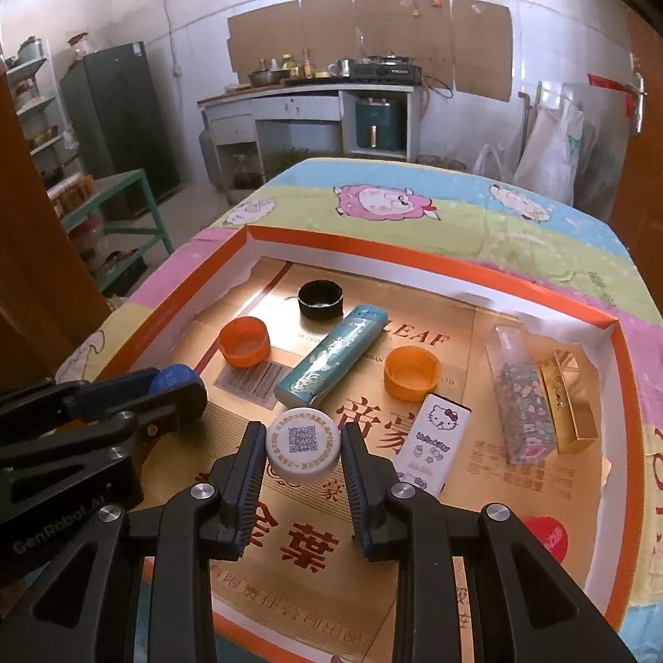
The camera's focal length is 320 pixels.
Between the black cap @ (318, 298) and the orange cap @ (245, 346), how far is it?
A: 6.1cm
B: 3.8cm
A
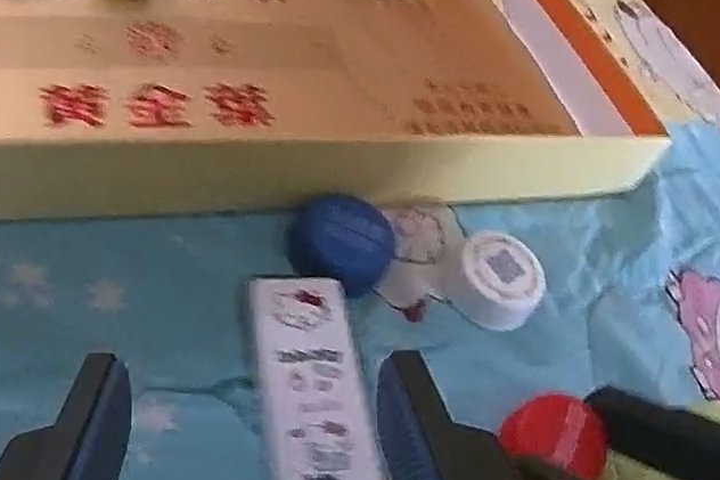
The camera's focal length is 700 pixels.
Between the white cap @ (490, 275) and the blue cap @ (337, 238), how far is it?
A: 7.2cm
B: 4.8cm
B
